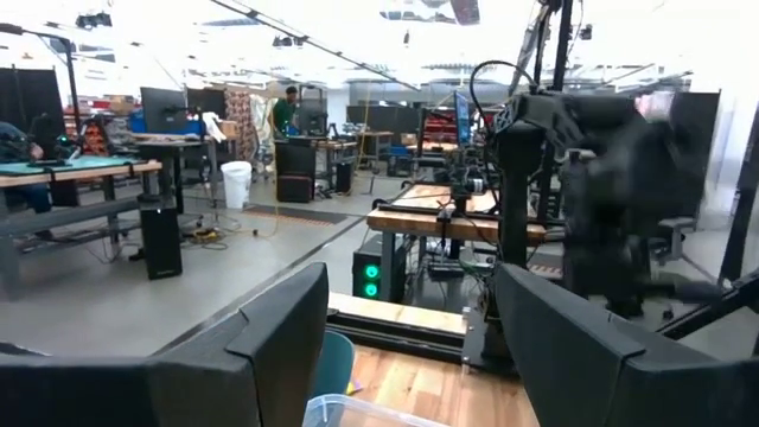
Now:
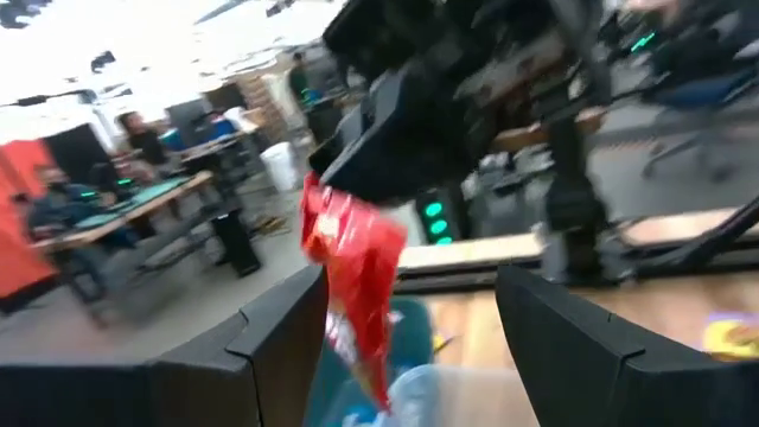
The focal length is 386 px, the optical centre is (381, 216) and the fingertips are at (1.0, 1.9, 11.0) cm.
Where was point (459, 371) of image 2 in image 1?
[368, 405]
